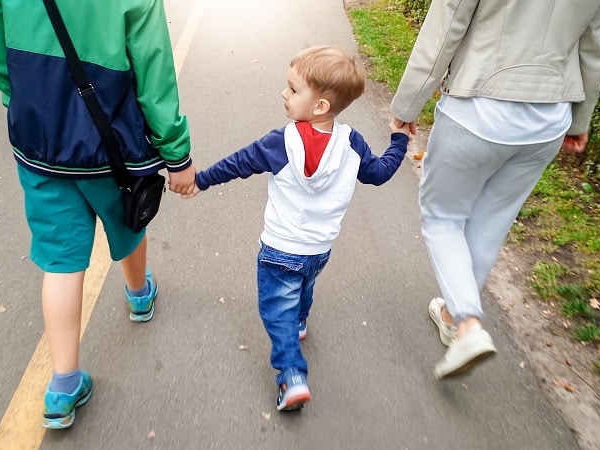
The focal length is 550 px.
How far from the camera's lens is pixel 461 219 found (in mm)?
2501

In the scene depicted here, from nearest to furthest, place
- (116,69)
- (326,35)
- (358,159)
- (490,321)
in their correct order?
(116,69) < (358,159) < (490,321) < (326,35)

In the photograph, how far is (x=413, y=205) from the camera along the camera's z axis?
4.13m

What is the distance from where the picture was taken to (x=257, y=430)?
2287 millimetres

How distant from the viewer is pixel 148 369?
98.9 inches

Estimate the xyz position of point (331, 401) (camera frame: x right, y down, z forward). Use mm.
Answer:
(140, 793, 2472)

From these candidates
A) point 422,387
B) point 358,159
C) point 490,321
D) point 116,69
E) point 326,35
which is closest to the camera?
point 116,69

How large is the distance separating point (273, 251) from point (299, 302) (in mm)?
310

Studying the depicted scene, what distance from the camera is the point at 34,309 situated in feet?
9.18

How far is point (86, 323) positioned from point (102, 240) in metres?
0.81

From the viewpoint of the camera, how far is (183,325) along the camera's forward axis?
279cm

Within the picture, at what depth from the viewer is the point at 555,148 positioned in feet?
7.50

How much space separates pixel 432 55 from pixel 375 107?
144 inches

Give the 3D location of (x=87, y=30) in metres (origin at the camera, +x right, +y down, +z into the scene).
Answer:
(-0.65, -0.60, 1.66)

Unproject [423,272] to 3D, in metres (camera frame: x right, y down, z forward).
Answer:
(0.76, 0.29, 3.41)

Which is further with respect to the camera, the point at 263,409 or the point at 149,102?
the point at 263,409

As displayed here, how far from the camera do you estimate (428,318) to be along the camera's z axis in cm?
304

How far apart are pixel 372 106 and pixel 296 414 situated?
4.09 meters

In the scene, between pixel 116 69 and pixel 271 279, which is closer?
pixel 116 69

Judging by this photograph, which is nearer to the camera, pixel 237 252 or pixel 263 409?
pixel 263 409

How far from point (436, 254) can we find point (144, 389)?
1442mm

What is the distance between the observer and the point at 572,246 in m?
3.73

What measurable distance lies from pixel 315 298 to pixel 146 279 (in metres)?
0.94
